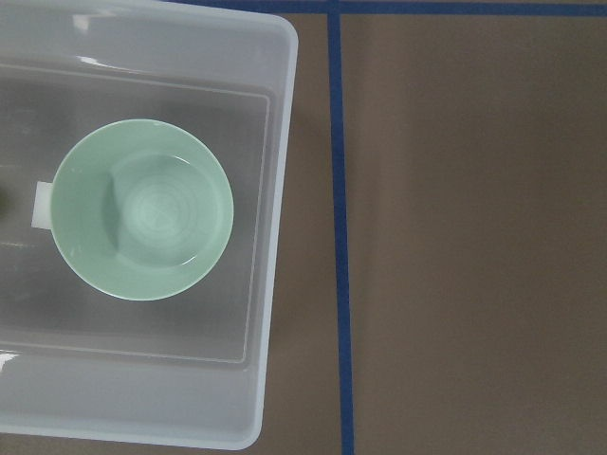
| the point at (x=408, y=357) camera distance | 351 millimetres |
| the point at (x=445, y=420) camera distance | 353 millimetres |
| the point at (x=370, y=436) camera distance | 349 millimetres |
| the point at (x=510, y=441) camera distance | 357 millimetres |
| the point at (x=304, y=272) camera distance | 345 millimetres |
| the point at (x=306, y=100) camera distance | 344 millimetres |
